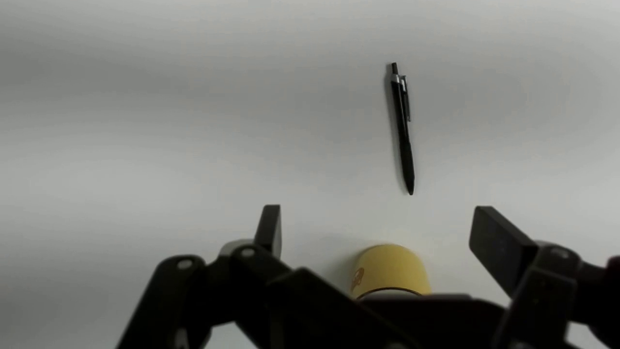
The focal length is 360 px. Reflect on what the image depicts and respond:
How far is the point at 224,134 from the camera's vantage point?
1.283ft

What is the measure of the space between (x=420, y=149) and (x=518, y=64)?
11.4cm

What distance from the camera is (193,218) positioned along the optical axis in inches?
17.31

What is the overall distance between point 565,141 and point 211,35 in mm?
360

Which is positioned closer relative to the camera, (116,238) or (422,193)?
(422,193)

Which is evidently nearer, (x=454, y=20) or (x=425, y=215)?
(x=454, y=20)

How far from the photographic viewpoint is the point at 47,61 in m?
0.387

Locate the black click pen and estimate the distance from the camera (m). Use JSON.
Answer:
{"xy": [401, 121], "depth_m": 0.353}

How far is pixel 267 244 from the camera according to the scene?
0.125m

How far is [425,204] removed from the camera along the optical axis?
0.389m

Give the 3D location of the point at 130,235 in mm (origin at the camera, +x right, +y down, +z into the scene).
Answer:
(-236, 78, 462)

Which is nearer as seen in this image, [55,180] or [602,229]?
[602,229]

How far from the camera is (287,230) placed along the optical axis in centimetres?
42.6

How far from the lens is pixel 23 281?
20.22 inches

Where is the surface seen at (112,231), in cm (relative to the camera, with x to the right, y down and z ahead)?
(-26.0, 7.3, 46.4)

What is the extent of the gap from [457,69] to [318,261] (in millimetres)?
264

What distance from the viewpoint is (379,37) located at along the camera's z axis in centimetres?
33.2

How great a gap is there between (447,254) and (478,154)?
0.403 feet
